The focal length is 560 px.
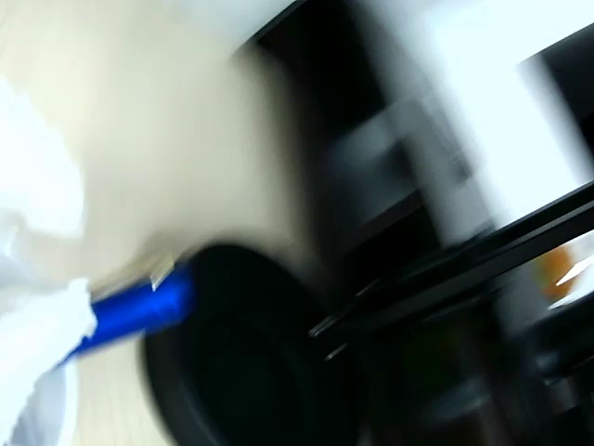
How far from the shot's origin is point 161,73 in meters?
0.378

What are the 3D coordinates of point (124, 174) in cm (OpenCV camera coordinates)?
(-11.4, -3.6, 30.0)

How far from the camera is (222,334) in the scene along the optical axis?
0.993ft

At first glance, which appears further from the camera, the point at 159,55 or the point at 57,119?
the point at 159,55

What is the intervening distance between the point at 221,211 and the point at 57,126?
0.132m

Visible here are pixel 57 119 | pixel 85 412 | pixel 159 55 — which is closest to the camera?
pixel 85 412

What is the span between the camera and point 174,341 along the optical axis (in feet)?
0.852

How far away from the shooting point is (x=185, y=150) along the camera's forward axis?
0.358 m

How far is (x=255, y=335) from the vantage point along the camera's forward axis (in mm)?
326

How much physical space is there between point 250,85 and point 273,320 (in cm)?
23.6

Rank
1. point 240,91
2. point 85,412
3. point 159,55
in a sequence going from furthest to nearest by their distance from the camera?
point 240,91 > point 159,55 > point 85,412

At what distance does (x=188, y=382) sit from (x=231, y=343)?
5.5 centimetres

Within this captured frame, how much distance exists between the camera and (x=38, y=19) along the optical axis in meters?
0.285

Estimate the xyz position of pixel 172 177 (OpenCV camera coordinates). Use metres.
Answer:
(-0.094, -0.037, 0.334)

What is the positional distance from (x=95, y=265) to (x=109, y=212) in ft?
0.116

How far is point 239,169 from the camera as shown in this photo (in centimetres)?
40.4

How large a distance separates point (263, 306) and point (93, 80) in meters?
0.183

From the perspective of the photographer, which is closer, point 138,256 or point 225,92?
point 138,256

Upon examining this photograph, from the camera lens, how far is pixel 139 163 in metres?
0.314

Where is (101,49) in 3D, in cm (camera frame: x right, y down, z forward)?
(-15.2, -12.8, 33.0)

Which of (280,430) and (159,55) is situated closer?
(280,430)

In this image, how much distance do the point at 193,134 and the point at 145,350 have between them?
17.5 cm

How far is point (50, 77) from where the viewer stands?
0.910 feet
